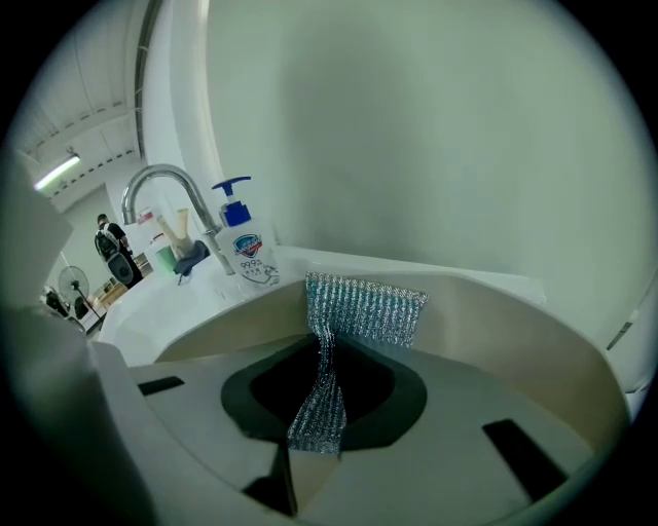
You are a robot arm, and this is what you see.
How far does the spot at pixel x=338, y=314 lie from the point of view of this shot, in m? ~0.118 m.
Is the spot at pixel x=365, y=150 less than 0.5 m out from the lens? Yes.
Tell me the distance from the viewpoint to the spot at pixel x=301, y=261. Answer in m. ~0.237 m.
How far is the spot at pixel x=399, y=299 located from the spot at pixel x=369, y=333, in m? ~0.036 m.
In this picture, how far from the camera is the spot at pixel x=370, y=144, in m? ~0.223 m.
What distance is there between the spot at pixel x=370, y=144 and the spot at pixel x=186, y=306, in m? ~0.606 m.
